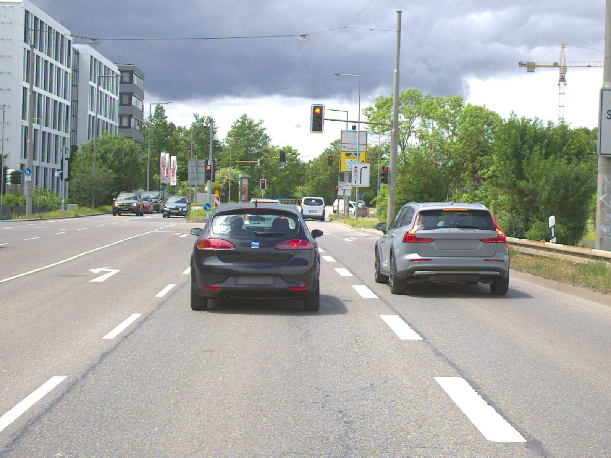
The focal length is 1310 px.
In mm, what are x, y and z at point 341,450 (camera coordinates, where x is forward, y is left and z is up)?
(8071, -223, -1355)

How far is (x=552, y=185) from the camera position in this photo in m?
28.8

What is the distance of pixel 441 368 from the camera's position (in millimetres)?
11808

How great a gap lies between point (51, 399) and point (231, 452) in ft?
7.91

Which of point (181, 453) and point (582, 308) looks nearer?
point (181, 453)

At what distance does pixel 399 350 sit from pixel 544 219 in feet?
55.6

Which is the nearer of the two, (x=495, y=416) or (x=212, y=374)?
(x=495, y=416)

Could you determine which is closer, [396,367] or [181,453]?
[181,453]

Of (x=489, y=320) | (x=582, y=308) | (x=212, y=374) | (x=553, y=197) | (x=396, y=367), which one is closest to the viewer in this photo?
(x=212, y=374)

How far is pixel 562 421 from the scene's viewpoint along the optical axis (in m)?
9.17

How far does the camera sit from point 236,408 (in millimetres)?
9584

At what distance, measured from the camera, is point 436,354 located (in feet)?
42.8

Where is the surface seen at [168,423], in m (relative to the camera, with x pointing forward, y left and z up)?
(8.84, 0.92, -1.31)

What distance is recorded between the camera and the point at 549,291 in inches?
885

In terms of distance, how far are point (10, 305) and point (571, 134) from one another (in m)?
17.0

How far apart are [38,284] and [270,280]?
24.6 feet

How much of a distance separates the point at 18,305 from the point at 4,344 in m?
4.86

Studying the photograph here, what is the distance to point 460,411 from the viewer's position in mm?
9483

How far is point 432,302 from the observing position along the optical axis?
64.3 ft

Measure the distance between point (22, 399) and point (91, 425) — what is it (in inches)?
53.4

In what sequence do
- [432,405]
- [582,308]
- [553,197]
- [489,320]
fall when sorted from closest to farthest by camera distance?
[432,405]
[489,320]
[582,308]
[553,197]

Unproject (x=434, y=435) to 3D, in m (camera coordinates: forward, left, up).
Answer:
(8.64, -0.85, -1.35)

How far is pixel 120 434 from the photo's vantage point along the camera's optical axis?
8.49 m
